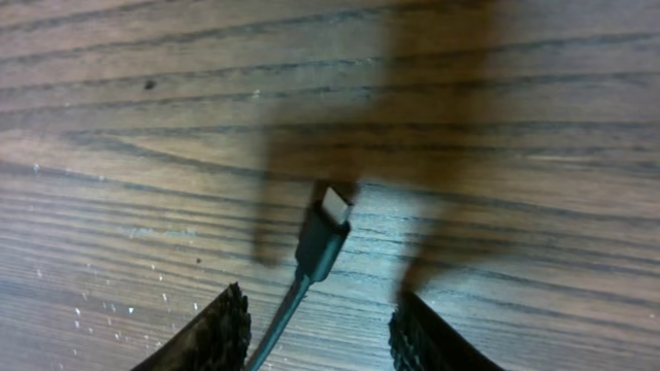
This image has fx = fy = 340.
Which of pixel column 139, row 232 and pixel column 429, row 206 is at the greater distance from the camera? Pixel column 139, row 232
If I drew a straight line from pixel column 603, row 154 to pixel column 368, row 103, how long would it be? Roughly 5.1 cm
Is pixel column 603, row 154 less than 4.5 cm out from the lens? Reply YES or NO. NO
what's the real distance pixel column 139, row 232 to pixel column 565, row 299 Roughly 13.0 cm
